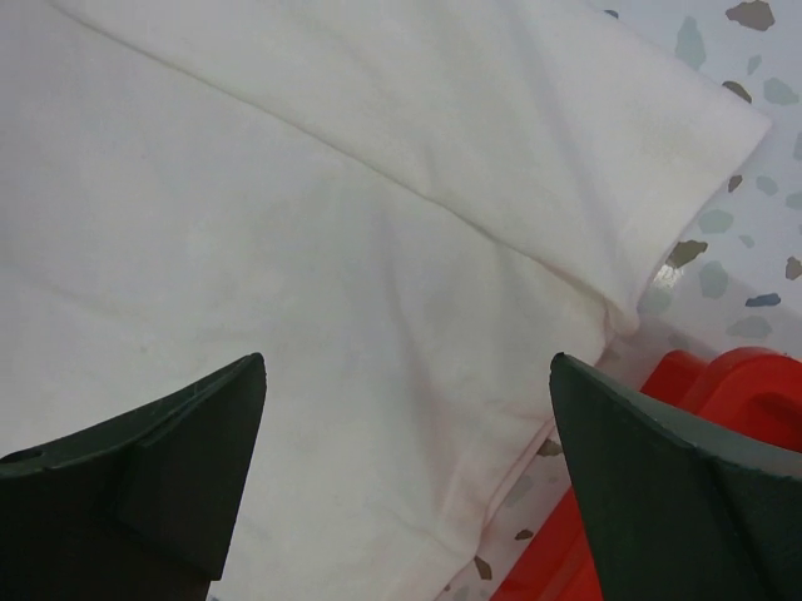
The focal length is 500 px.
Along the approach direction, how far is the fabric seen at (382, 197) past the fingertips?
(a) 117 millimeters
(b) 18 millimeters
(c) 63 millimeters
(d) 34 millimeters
(a)

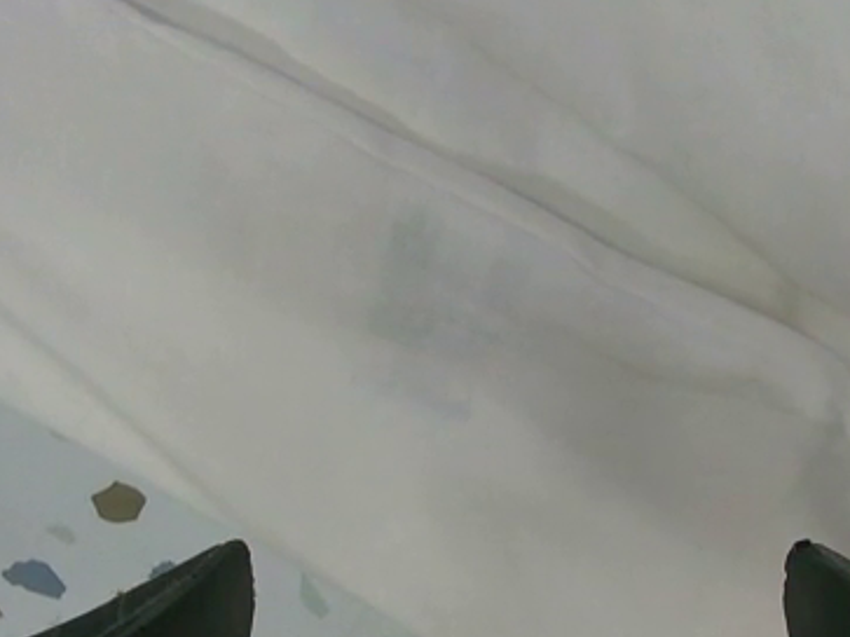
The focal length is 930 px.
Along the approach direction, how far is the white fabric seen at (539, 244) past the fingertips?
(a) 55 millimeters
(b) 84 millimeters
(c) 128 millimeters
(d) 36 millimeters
(b)

